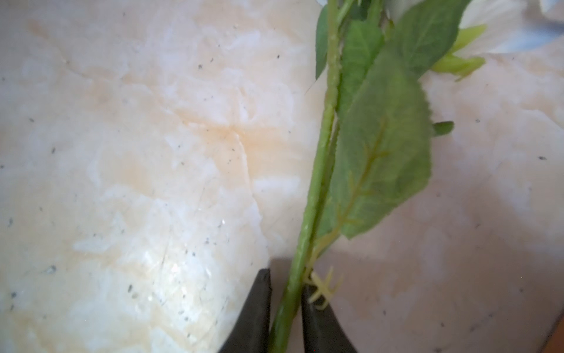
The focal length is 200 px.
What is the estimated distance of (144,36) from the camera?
0.384 ft

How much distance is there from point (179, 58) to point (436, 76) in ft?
0.507

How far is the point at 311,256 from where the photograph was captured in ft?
0.307

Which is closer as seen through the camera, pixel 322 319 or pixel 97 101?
pixel 322 319

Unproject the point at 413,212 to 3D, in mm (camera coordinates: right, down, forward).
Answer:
(70, 20, 108)

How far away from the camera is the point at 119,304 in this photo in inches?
3.79

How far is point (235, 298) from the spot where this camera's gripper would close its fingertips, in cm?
2.6

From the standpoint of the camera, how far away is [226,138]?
0.361 ft

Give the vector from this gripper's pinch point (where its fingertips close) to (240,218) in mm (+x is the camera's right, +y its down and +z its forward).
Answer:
(-24, -29, 9)

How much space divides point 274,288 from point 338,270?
0.034 meters

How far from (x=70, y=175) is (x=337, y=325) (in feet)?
0.473

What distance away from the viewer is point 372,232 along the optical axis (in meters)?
0.105

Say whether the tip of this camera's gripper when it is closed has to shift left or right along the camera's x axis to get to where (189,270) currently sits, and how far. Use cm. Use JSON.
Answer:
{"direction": "left", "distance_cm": 4.8}

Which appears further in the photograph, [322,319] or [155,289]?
[155,289]

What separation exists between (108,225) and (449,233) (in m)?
0.180

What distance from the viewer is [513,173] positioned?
11.3 cm

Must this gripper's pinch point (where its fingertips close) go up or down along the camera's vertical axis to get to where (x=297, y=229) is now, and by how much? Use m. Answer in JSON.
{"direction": "up", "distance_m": 0.023}

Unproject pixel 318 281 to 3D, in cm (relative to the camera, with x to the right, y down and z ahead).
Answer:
(1.5, 4.4, 8.6)

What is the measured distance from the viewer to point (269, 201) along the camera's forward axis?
0.106 metres

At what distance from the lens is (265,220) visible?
0.342ft

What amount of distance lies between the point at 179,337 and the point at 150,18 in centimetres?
16.5

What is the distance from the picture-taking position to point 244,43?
11.8cm

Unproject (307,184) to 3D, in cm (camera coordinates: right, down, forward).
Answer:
(1.3, 0.6, 10.8)

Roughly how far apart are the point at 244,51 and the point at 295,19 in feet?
0.121
